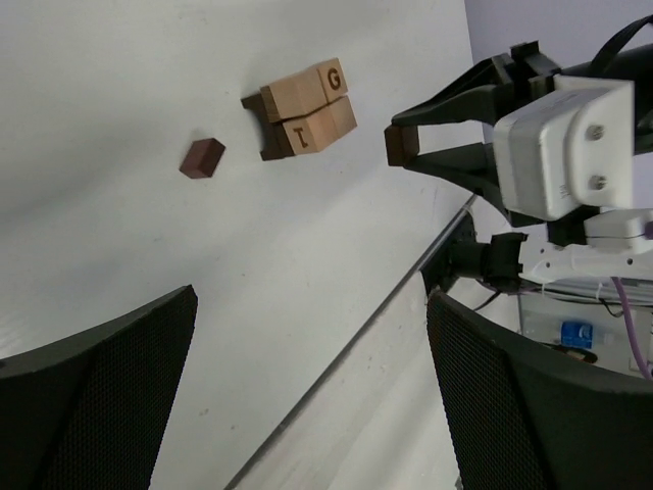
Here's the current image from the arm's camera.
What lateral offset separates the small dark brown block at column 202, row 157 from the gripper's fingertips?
9.0 centimeters to the left
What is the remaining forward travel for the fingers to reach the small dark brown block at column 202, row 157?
16.4 centimeters
